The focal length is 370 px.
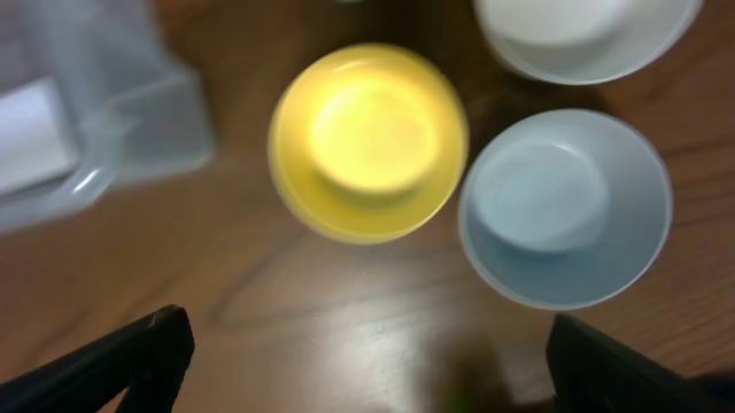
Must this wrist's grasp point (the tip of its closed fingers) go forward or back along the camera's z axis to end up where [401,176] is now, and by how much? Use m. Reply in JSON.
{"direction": "forward", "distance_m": 0.179}

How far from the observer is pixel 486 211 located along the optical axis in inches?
10.66

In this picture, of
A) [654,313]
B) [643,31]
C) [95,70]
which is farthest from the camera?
[95,70]

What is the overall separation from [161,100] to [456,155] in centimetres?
22.7

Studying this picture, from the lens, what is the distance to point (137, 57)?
28.5 centimetres

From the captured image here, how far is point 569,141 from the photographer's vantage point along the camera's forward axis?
257 millimetres

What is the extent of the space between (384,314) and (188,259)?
0.534 feet

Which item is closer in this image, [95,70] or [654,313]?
[654,313]

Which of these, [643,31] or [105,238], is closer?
[643,31]

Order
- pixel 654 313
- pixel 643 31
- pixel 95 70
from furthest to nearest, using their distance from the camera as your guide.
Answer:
pixel 95 70 > pixel 654 313 > pixel 643 31

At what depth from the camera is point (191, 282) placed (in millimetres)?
302

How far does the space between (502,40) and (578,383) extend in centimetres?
23.6

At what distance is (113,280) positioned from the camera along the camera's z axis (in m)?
0.31

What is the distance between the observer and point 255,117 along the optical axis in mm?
282

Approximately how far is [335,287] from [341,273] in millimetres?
12

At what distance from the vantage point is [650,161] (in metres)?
0.22

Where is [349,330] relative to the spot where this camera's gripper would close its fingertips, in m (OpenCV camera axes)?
(-0.011, 0.064, 0.198)

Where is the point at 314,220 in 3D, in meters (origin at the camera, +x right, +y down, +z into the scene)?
(-0.033, 0.011, 0.249)

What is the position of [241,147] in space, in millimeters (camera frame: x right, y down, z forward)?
(-94, -44, 285)

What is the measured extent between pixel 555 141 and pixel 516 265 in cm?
9.2

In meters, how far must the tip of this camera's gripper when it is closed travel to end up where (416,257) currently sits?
0.19

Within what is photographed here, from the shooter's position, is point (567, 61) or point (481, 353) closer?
point (567, 61)

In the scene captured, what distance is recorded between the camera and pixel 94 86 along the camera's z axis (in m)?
0.29

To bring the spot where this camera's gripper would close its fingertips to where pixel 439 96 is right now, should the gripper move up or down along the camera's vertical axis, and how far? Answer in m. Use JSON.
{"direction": "up", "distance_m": 0.106}

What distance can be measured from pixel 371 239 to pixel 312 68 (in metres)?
0.12

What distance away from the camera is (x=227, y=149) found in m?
0.29

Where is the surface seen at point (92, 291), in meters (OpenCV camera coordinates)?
(-0.230, 0.074, 0.313)
